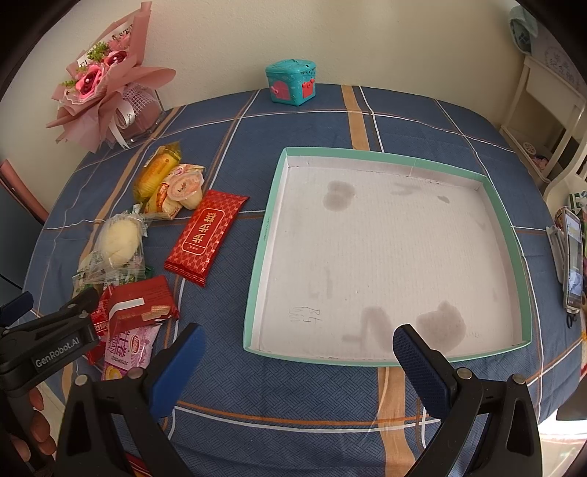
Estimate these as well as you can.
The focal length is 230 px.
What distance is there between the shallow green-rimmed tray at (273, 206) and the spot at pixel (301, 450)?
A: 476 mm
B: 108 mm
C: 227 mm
C
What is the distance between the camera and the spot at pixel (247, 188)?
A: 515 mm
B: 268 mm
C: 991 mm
B
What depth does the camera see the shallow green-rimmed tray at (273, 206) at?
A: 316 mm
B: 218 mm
B
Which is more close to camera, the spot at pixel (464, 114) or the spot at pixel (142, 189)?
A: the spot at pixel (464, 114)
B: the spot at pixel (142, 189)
B
